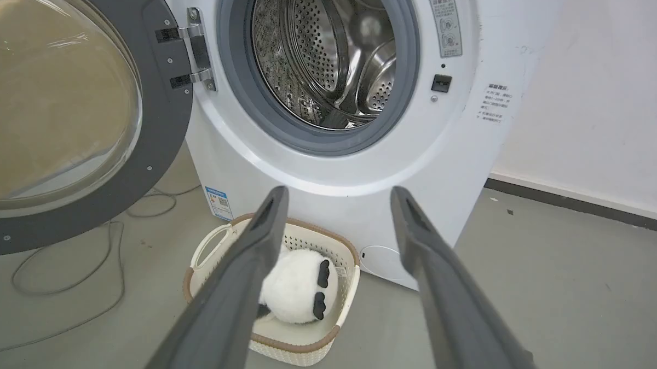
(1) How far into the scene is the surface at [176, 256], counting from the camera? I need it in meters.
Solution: Approx. 0.717 m
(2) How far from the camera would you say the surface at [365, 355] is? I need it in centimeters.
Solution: Approx. 53.3 cm
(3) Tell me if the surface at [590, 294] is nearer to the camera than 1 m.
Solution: Yep
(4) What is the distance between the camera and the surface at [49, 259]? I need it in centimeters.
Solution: Approx. 69.4 cm
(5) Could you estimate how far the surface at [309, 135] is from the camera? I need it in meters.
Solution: Approx. 0.525 m
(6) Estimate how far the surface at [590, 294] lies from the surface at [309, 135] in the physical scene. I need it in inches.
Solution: Approx. 31.5 in
